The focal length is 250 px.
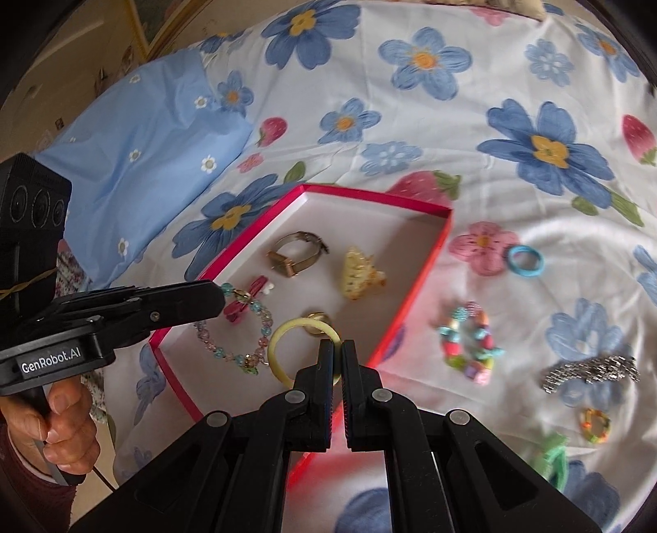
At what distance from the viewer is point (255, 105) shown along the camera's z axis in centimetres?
58.2

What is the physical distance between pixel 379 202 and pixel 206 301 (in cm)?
22.4

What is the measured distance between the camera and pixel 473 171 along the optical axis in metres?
0.313

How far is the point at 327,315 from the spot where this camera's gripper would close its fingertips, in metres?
0.091

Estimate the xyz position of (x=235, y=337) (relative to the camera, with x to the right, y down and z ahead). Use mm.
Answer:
(-95, 56, 231)

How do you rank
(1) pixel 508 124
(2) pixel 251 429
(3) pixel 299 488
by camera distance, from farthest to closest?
(1) pixel 508 124
(3) pixel 299 488
(2) pixel 251 429

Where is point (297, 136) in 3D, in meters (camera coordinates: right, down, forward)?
(-0.090, -0.361, 0.554)

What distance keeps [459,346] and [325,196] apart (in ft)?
0.817

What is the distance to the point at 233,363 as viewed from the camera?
0.212 metres

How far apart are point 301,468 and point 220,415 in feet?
0.316

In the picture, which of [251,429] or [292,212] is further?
[292,212]

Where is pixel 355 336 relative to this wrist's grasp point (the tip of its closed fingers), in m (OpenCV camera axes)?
(0.017, 0.009, 0.071)

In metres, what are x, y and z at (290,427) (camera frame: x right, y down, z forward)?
(-0.013, 0.045, 0.068)

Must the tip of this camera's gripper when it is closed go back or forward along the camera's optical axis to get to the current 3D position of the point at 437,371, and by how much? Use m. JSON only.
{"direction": "forward", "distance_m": 0.033}

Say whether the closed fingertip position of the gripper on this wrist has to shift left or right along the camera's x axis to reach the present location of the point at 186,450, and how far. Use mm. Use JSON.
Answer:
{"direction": "left", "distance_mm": 42}

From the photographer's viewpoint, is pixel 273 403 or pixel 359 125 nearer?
pixel 273 403

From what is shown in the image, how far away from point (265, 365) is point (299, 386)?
0.427ft

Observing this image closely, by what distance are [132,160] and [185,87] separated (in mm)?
307

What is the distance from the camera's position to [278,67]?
1.513 ft

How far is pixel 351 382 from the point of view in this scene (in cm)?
8.7

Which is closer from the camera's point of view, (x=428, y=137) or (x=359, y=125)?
(x=428, y=137)

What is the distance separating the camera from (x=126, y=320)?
7.7 centimetres

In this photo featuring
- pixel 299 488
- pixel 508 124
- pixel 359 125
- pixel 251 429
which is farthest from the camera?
pixel 359 125

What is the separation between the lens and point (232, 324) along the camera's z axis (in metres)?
0.243

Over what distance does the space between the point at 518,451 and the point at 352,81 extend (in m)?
0.639

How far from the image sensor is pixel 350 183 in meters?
0.406

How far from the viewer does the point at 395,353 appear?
18.3 cm
